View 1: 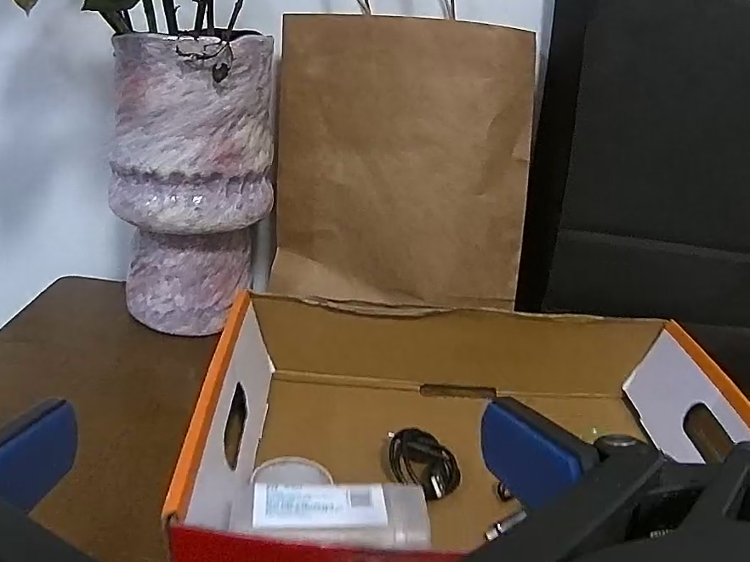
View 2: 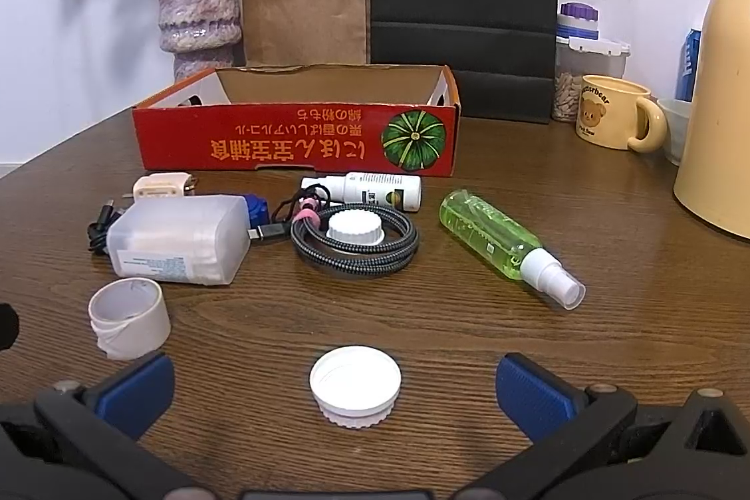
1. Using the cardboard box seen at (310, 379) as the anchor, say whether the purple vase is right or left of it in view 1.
left
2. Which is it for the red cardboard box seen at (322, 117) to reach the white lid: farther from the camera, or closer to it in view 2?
closer
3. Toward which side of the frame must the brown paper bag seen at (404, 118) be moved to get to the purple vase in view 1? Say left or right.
left
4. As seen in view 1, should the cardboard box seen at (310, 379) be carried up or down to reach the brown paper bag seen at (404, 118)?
up
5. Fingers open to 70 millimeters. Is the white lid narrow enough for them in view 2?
yes
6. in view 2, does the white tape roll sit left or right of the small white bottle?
left
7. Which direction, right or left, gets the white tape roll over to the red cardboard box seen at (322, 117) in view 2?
right
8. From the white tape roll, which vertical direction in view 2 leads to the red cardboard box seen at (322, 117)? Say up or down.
up
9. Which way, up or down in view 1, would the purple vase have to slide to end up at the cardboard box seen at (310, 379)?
down
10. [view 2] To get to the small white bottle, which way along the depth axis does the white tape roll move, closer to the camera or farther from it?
farther
